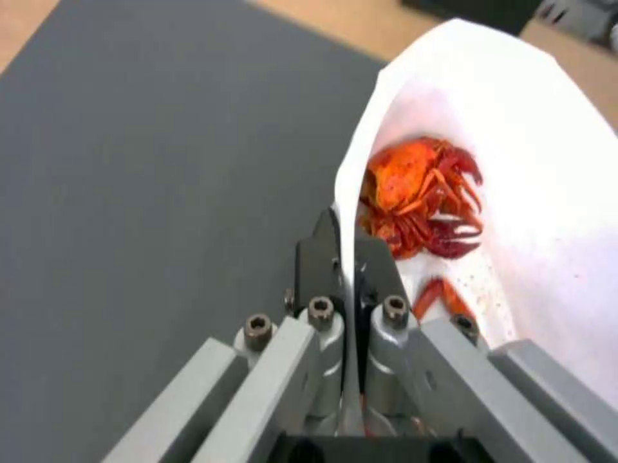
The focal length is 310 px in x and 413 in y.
### Of the surface at (560, 109) and the surface at (107, 105), which lies nearer to the camera?
a: the surface at (560, 109)
b: the surface at (107, 105)
a

### Please verify whether the lens is less than 40 centimeters from the surface at (449, 262).
a: No
b: Yes
b

### Looking at this photo, what's the depth of the surface at (214, 225)?
a: 6.5 centimeters
b: 12.5 centimeters
c: 23.8 centimeters
c

### What is the distance between the camera and the surface at (34, 42)?
a: 7.2 centimeters
b: 25.2 centimeters
c: 13.5 centimeters
b

### What's the distance to the surface at (188, 181) from the camera position?
a: 24.6 centimeters
b: 16.8 centimeters
c: 11.5 centimeters
a

### How far is it from the surface at (107, 105) over to the surface at (449, 262)?
a: 13.6 centimeters
b: 28.2 centimeters
b

### Along the viewing direction, how far away is the surface at (485, 190)?
a: 4.9 centimeters
b: 47.9 centimeters
c: 22.4 centimeters
d: 10.4 centimeters
c

### what is distance between the surface at (485, 190) and the surface at (214, 225)
a: 34.3 centimeters
b: 20.1 centimeters
c: 11.8 centimeters
d: 6.9 centimeters
b

